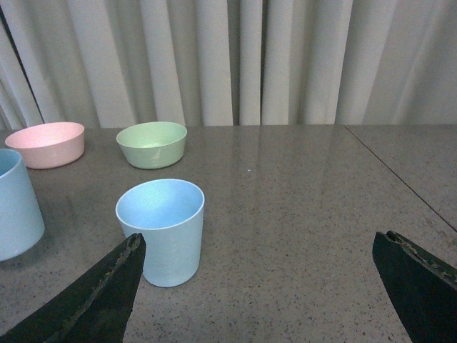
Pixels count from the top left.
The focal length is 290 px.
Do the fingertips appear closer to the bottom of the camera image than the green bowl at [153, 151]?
Yes.
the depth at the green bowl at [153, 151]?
About 44.4 centimetres.
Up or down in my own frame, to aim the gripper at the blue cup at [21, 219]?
Move the gripper down.
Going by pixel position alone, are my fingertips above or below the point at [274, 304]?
In the shot, the fingertips are above the point at [274, 304].
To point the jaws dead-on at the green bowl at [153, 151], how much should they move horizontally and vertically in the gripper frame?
It's 12.7 centimetres left and 12.1 centimetres down.
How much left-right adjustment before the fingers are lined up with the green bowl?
It comes to 12.7 centimetres left.
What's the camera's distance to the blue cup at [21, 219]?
About 26.4 centimetres.
